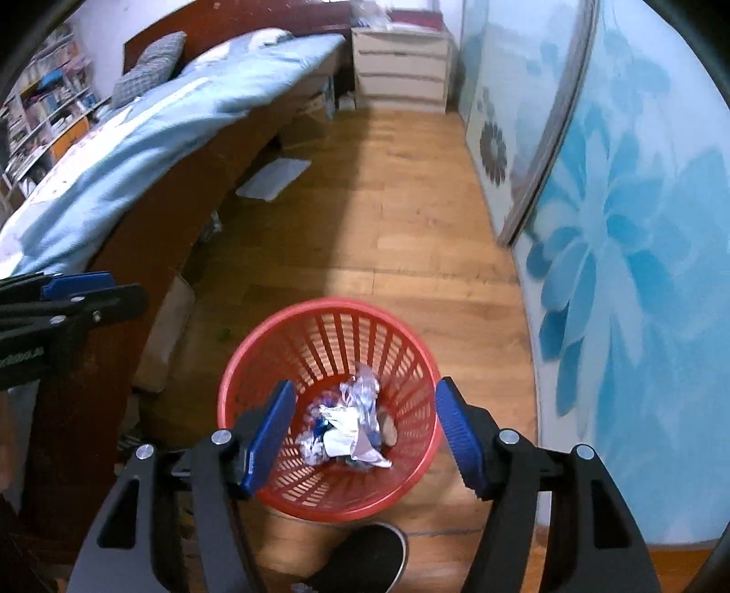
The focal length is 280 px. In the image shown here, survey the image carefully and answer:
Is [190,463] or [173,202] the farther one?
[173,202]

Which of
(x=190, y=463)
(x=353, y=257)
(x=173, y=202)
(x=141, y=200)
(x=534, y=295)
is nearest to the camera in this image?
(x=190, y=463)

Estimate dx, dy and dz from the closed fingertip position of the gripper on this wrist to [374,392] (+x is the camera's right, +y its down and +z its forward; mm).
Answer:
(14, 105, 351)

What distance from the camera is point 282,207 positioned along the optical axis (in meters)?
0.830

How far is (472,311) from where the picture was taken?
0.630 metres

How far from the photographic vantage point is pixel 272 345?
36.4cm

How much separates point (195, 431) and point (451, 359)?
1.940 ft

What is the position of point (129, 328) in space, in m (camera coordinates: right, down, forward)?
(-0.288, 0.020, 0.252)

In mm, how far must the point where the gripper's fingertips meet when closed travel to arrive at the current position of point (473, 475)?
69

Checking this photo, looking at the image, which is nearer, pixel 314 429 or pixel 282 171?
pixel 314 429

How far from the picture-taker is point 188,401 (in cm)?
53.6

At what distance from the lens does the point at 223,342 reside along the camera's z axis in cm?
60.7

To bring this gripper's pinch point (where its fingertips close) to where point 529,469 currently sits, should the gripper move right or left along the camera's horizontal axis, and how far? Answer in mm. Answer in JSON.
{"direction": "right", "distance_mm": 43}

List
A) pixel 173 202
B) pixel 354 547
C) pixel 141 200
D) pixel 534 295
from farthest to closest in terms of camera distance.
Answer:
pixel 534 295 → pixel 354 547 → pixel 173 202 → pixel 141 200

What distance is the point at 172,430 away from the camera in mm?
498

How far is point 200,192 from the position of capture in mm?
355

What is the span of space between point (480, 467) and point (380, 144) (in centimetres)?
121.4

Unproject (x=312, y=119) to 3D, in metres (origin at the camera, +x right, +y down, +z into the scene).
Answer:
(-0.219, -0.781, 0.936)

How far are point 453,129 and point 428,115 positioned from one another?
0.205 meters

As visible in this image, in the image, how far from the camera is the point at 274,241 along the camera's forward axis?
29.68 inches

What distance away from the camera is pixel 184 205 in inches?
12.77

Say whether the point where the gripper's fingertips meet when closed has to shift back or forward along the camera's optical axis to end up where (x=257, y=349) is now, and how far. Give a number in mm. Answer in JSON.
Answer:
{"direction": "forward", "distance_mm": 214}

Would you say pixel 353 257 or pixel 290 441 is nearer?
pixel 290 441

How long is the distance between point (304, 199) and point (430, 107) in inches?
39.83

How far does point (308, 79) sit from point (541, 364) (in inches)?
38.70

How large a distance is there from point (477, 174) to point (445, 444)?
91.4 centimetres

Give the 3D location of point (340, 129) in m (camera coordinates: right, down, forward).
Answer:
(-0.120, -0.856, 1.117)
